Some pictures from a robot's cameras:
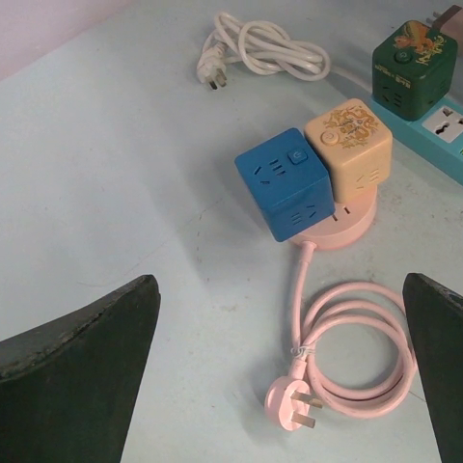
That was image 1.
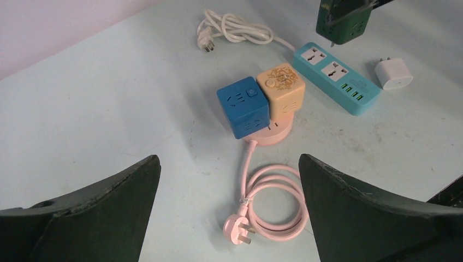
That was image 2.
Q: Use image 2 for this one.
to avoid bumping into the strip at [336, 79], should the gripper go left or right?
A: left
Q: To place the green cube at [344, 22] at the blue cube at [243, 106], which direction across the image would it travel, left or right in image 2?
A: left
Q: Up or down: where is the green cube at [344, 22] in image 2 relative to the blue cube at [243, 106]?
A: up
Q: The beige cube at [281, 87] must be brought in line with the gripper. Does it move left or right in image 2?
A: left
